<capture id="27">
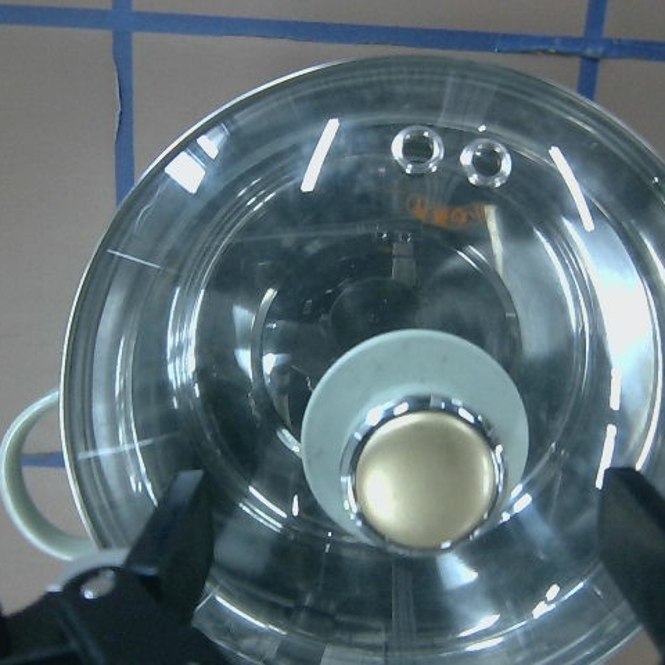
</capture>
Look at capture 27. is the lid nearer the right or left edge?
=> right
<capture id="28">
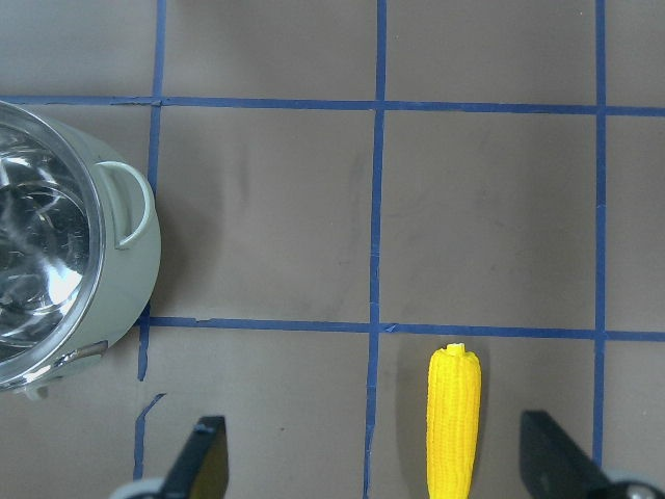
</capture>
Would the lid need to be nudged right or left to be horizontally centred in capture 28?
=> right
